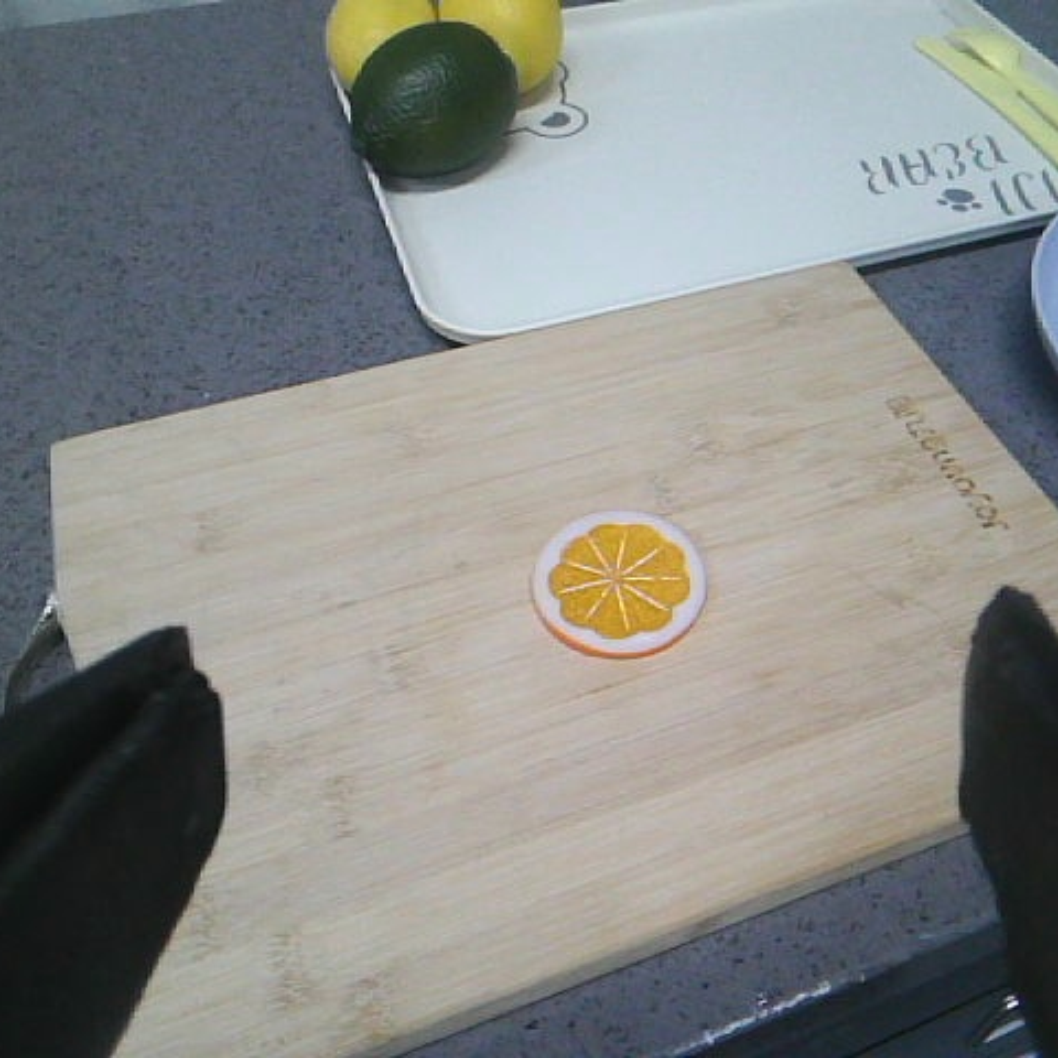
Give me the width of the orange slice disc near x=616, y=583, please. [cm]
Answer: 6 cm
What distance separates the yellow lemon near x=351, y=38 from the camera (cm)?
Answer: 54 cm
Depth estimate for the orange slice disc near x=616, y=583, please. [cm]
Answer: 35 cm
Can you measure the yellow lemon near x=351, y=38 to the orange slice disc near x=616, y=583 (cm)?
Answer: 34 cm
